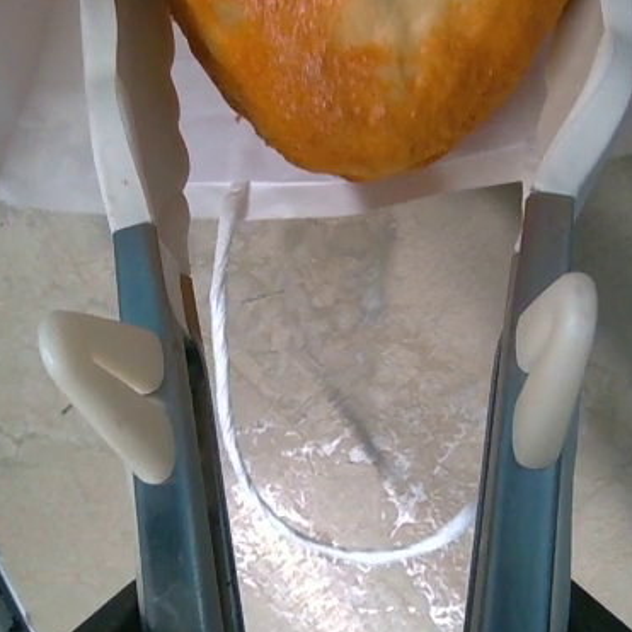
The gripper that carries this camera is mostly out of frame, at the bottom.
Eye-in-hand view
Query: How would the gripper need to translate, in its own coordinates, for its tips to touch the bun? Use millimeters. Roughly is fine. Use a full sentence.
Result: For the jaws to reach the bun, they need to travel 2 millimetres to the right, 67 millimetres up and 47 millimetres forward.
